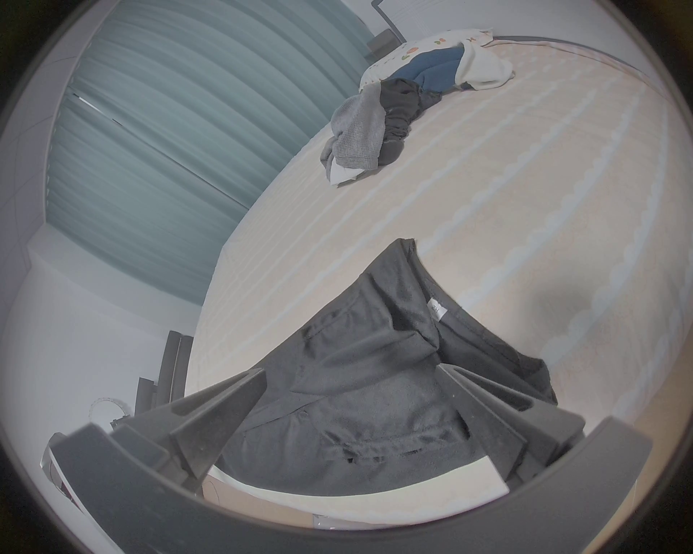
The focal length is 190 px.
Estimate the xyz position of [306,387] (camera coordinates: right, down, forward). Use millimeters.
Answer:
(-49, 136, 210)

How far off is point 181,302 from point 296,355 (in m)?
2.76

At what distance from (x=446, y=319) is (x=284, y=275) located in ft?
1.03

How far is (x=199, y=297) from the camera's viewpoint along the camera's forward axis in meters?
2.10

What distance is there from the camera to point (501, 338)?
0.11 metres

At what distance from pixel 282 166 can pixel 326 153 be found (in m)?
1.18

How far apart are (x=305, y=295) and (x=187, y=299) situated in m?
2.74

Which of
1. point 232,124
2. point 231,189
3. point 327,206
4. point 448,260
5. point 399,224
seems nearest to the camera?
point 448,260

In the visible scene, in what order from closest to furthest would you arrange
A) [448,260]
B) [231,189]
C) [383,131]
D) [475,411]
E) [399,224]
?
[475,411]
[448,260]
[399,224]
[383,131]
[231,189]

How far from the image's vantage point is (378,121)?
0.903 feet

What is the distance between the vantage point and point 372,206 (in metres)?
0.28

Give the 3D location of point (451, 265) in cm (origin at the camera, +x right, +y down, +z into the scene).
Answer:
(10.2, -1.2, 16.7)

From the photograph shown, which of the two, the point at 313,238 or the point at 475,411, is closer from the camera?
the point at 475,411

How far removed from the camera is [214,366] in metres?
0.48

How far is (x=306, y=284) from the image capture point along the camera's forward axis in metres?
0.31

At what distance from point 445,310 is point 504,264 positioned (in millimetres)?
67

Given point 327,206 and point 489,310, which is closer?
point 489,310

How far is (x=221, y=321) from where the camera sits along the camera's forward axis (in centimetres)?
58.1

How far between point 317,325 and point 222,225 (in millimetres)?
1809

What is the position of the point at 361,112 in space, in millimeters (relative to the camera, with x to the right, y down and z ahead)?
(26, -289, 261)

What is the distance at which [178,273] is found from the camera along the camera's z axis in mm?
1752

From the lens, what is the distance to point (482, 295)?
0.451 feet

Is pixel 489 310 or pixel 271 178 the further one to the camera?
pixel 271 178
